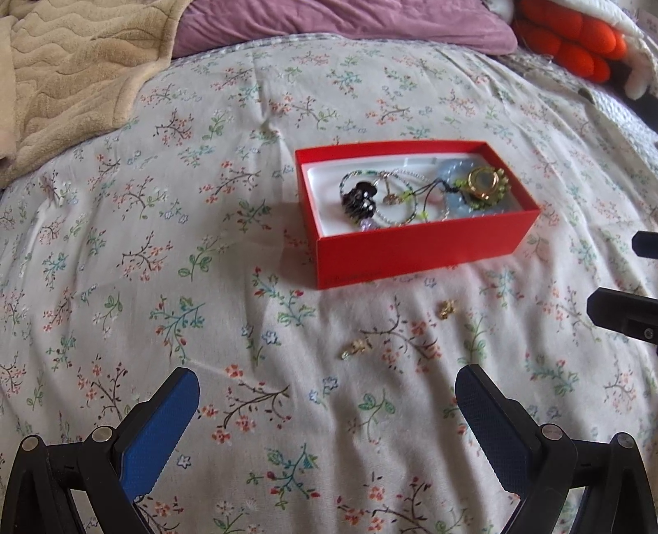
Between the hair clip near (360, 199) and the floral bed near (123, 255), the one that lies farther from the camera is the floral bed.
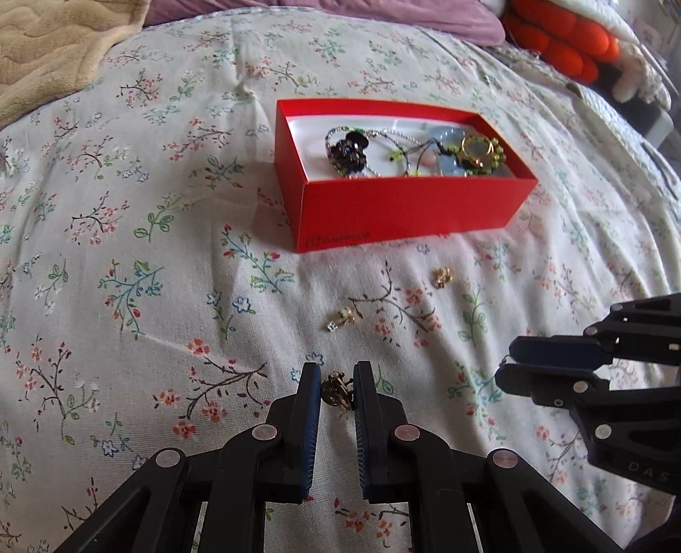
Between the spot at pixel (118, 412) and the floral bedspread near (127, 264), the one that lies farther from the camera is the floral bedspread near (127, 264).
